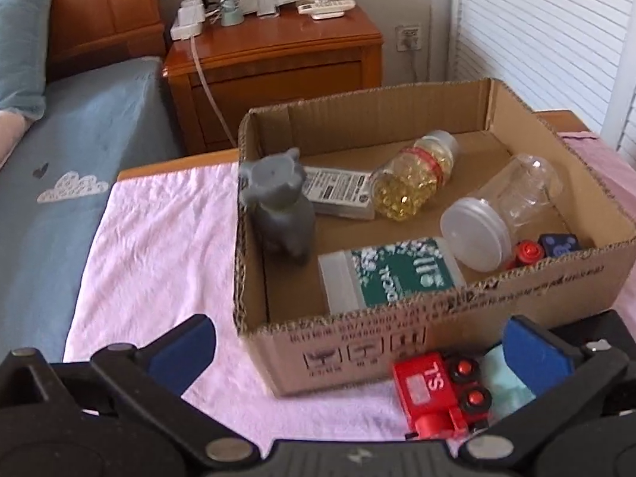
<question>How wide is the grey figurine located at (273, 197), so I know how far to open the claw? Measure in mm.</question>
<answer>roughly 42 mm</answer>
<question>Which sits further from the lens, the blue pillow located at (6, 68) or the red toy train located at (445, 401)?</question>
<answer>the blue pillow</answer>
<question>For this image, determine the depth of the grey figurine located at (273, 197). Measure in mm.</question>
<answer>roughly 276 mm</answer>
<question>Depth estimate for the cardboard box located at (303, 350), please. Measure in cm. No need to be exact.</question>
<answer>roughly 22 cm</answer>
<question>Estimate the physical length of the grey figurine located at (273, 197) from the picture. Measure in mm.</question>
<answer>roughly 67 mm</answer>
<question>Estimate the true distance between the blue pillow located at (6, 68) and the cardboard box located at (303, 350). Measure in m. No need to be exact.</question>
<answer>roughly 0.92 m</answer>
